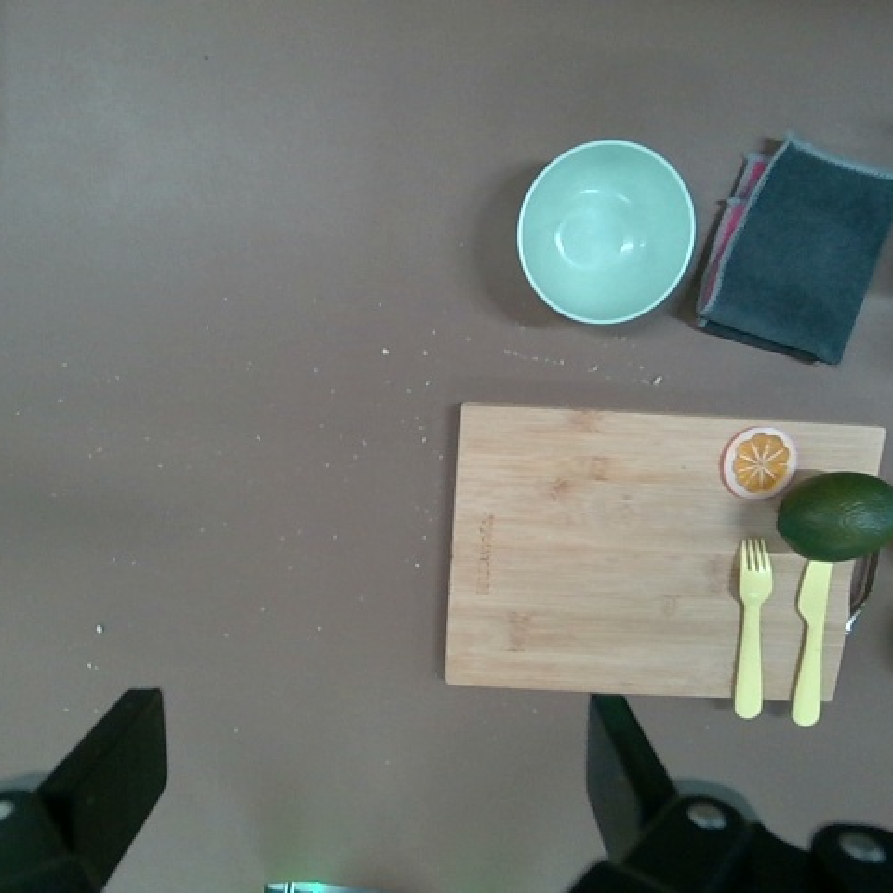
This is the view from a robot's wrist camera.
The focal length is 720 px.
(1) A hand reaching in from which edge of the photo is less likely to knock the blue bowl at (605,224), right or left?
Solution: left
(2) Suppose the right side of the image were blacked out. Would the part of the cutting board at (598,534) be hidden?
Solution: yes
